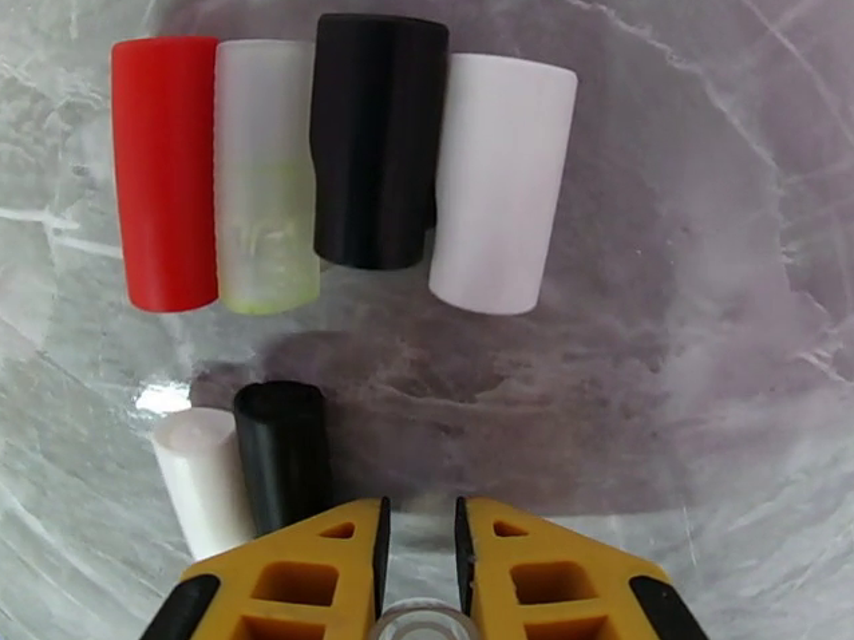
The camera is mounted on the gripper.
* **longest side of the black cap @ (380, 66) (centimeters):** 3.1
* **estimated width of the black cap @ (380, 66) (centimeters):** 1.6
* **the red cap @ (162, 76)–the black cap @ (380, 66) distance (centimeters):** 2.9
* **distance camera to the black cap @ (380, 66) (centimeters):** 6.4
